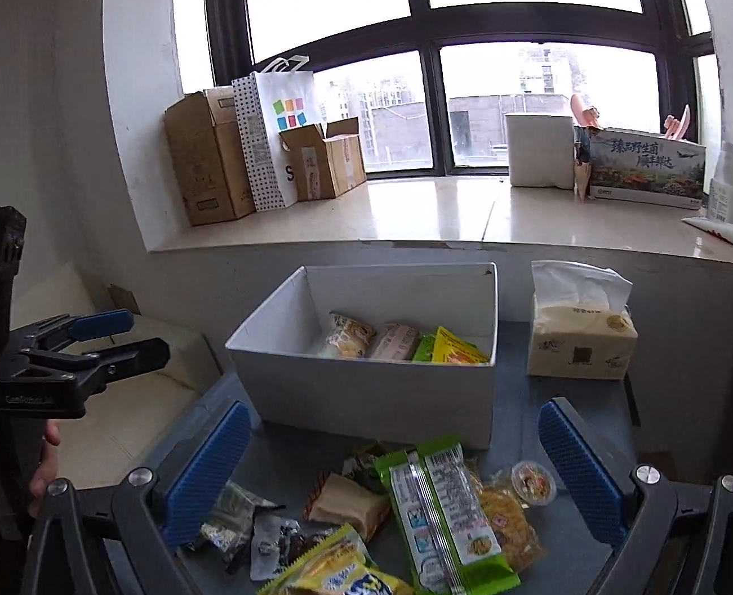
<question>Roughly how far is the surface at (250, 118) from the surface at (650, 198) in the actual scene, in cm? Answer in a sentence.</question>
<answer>That's roughly 100.4 cm.</answer>
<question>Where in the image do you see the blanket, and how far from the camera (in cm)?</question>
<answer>No blanket in view, so I can't say.</answer>
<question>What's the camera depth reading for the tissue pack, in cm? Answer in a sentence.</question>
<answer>That's 34.1 cm.</answer>
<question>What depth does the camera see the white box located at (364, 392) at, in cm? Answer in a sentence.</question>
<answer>It's about 32.5 cm away.</answer>
